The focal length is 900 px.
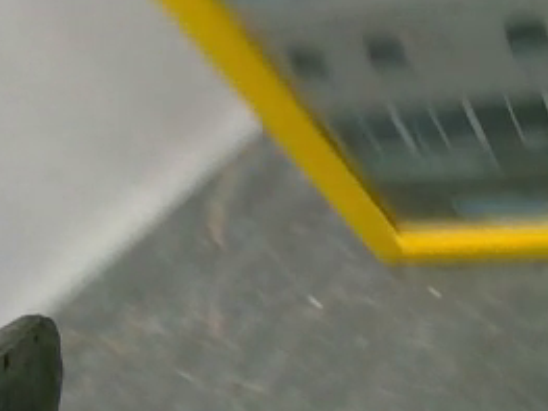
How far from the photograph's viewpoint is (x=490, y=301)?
516mm

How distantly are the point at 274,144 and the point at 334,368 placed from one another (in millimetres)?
189

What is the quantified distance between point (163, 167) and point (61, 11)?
0.484ft

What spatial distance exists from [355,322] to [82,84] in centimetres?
24.4

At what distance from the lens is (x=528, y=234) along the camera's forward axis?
0.505 m

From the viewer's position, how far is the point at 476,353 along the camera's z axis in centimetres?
50.5

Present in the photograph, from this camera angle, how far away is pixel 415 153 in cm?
44.5

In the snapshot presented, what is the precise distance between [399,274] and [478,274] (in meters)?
0.051

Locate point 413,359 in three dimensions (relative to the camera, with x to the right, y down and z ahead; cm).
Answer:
(8.2, 9.0, 52.2)

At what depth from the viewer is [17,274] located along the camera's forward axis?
67.8 centimetres

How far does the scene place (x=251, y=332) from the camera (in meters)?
0.586

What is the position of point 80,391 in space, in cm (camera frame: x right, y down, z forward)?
(-13.3, 12.8, 62.8)

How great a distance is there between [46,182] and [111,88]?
82mm

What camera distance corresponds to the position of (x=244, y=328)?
0.589 meters

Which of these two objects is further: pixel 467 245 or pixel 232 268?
pixel 232 268

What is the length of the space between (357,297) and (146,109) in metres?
0.209

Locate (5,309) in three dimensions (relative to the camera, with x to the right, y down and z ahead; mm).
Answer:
(-202, 79, 690)

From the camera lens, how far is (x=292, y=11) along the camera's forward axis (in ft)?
1.218

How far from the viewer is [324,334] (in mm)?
558
